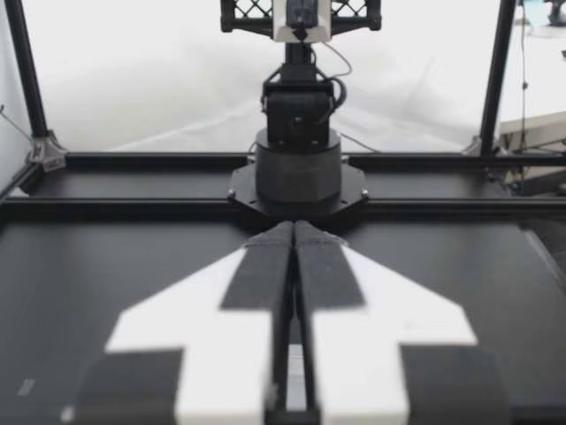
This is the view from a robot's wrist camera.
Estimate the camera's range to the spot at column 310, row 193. 0.756 meters
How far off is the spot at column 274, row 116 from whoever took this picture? 0.724 meters
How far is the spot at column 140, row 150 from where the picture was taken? 1.003 meters
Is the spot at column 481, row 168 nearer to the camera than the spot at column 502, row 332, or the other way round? the spot at column 502, row 332
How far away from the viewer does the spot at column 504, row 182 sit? 0.885 meters
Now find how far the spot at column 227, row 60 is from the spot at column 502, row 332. 0.674 meters
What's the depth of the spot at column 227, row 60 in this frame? 1.005 meters
